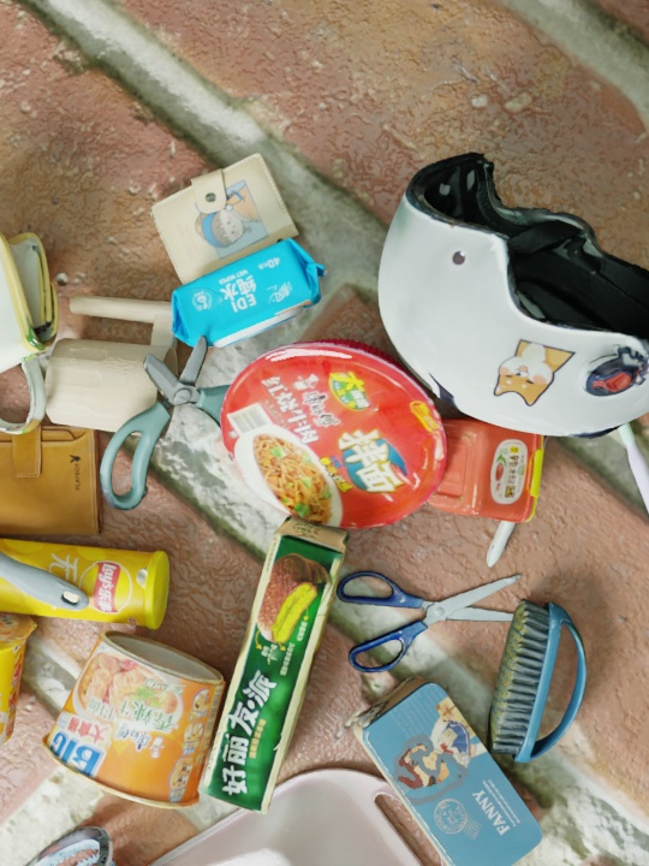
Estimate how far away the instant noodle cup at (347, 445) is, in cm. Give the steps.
Opposite edges: (221, 433), (445, 433)
Real size parallel to the image plane: about 19.2 cm
Apparent size = 445 - 221 = 224 px
Focal length: about 1100 px
Depth = focal length * real size / apparent size = 1100 * 19.2 / 224 = 94.3 cm
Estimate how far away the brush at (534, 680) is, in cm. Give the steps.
Opposite edges: (558, 605), (521, 763)
Real size parallel to the image plane: about 14.1 cm
Apparent size = sqrt((558 - 521)^2 + (763 - 605)^2) = 162 px
Depth = focal length * real size / apparent size = 1100 * 14.1 / 162 = 95.7 cm
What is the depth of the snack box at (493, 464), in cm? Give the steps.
Opposite edges: (446, 463), (540, 481)
Real size parallel to the image plane: about 8.1 cm
Apparent size = sqrt((540 - 446)^2 + (481 - 463)^2) = 96 px
Depth = focal length * real size / apparent size = 1100 * 8.1 / 96 = 92.8 cm
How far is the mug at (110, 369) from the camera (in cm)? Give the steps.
Opposite edges: (110, 297), (110, 432)
Real size parallel to the image plane: about 12.2 cm
Apparent size = 432 - 297 = 135 px
Depth = focal length * real size / apparent size = 1100 * 12.2 / 135 = 99.4 cm
